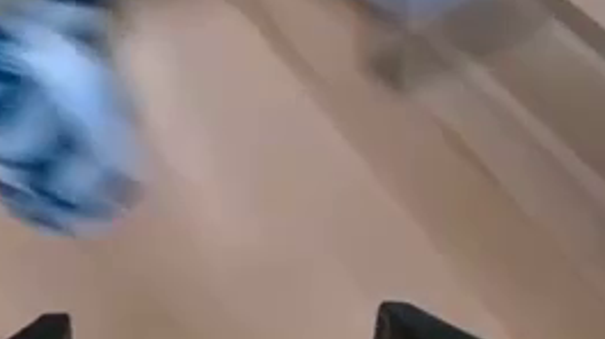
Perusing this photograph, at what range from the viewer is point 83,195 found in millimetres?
295

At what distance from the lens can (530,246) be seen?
0.404 m

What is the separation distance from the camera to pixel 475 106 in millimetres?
461

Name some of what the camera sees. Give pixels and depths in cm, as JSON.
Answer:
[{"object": "striped mug", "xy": [26, 104], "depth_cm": 26.9}]

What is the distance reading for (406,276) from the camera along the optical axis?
0.396 m

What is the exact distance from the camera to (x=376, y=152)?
0.444m

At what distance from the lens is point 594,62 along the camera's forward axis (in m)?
0.474

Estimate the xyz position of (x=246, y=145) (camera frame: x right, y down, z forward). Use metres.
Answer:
(-0.035, -0.014, 0.452)

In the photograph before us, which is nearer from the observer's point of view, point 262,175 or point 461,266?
point 461,266

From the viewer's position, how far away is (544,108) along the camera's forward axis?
45.7 centimetres

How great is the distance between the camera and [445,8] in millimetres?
509

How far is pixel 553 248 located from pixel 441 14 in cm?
17.5

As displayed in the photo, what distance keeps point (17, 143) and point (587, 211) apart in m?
0.289

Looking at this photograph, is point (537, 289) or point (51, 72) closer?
point (51, 72)

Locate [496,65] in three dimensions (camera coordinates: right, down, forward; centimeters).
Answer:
(11.0, -6.0, 47.9)

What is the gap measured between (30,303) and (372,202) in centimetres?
19.6

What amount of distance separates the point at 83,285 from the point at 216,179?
99 mm

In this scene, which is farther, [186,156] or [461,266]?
[186,156]
